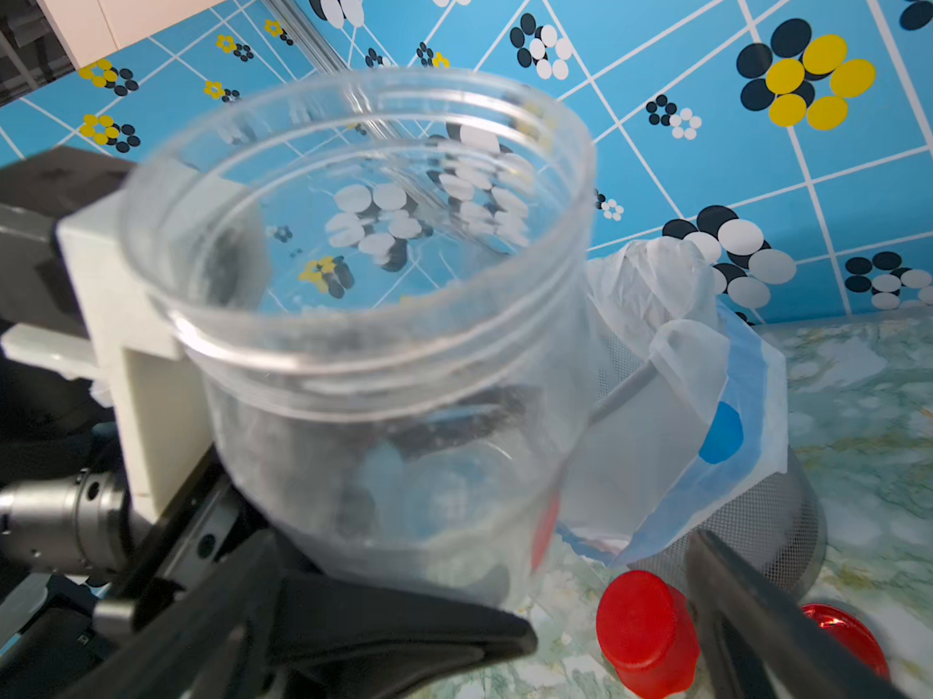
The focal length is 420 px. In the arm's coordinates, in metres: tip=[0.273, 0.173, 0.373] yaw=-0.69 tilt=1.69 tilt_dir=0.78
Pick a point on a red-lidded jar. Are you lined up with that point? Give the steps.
Red-lidded jar: pixel (647, 630)
Going straight down, the gripper lands: below the image
Gap right in the image ≈ -0.033 m
Gap up in the image ≈ 0.140 m
Image right, in the arm's axes = (cos(yaw), sin(yaw)) = (cos(-0.69), sin(-0.69)) = (0.771, -0.637)
Image up, in the arm's axes = (-sin(yaw), cos(yaw)) = (0.637, 0.771)
Move = gap right · image right + gap up · image up = -0.033 · (0.771, -0.637) + 0.140 · (0.637, 0.771) = (0.064, 0.129) m
New position = tip + move = (0.273, 0.173) + (0.064, 0.129) = (0.337, 0.302) m
Distance to move = √(0.064² + 0.129²) = 0.144 m
Lined up (within 0.02 m)? 0.144 ≥ 0.02, so no
